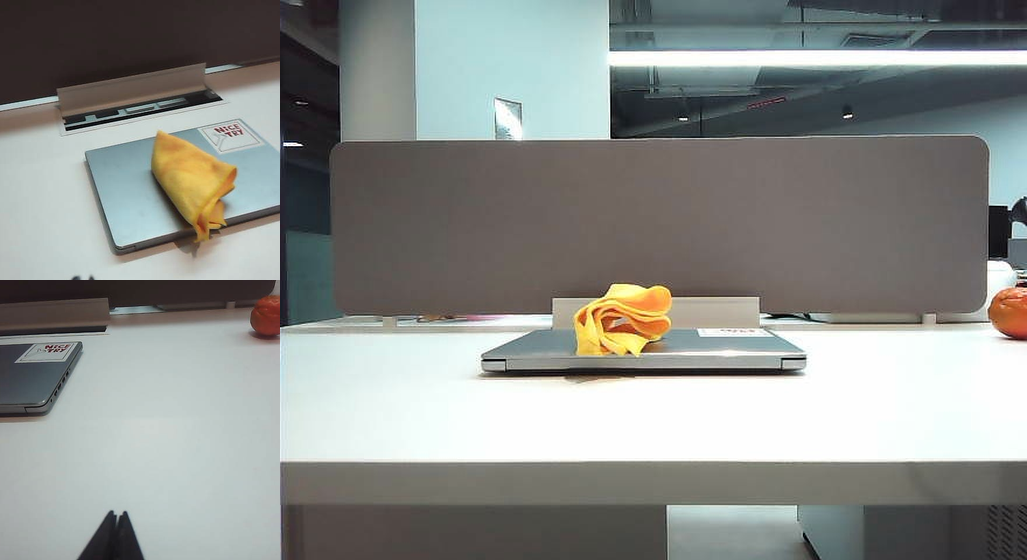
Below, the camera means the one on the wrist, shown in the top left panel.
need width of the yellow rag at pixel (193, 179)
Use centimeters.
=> 9.0 cm
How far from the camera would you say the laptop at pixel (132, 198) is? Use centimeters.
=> 47.6 cm
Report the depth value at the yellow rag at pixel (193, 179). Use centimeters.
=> 42.5 cm
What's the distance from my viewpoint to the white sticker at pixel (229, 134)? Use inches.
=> 23.1 in
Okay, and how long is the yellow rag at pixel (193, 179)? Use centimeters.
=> 14.2 cm
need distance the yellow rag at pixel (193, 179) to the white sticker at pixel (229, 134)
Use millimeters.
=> 210 mm
